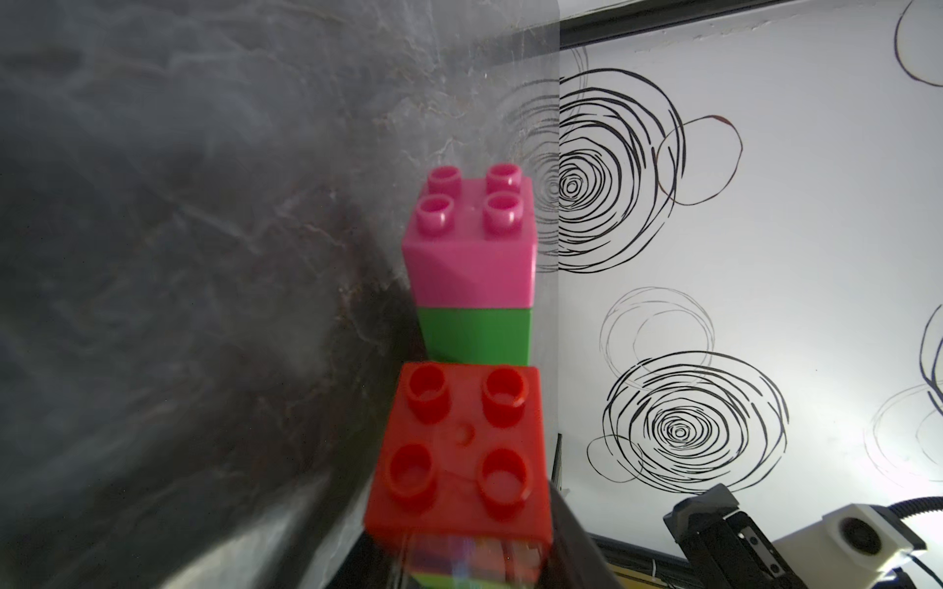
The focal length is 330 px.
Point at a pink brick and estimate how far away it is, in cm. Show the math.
Location: (469, 242)
Endpoints: (405, 236), (536, 236)
Size in the image = 536 - 405 = 131 px
Real size ≈ 2.8 cm
Depth = focal length * real size / size in the image = 330 * 2.8 / 131 = 7.1 cm
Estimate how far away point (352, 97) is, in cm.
8.5
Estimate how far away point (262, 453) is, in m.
0.066
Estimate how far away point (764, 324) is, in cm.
56.5
